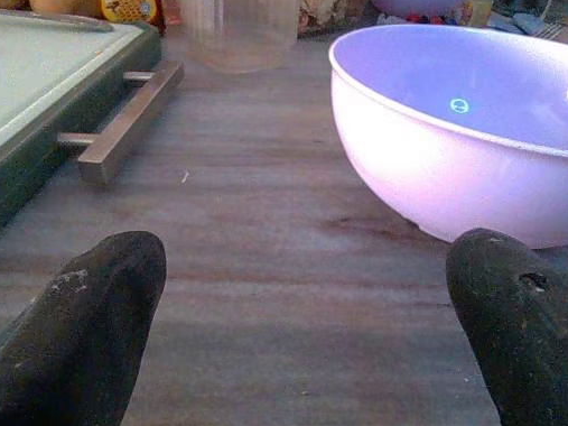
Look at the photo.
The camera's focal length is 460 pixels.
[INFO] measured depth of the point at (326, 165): 9 in
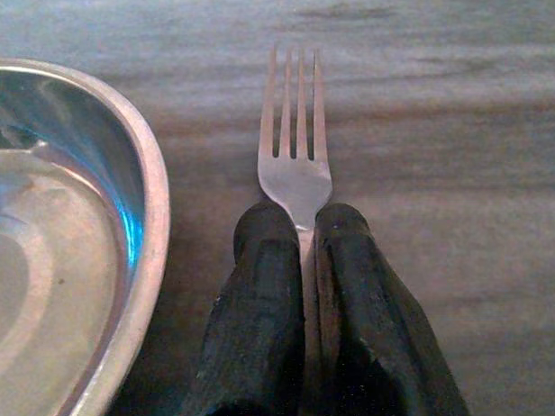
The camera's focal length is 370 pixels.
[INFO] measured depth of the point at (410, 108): 5 in
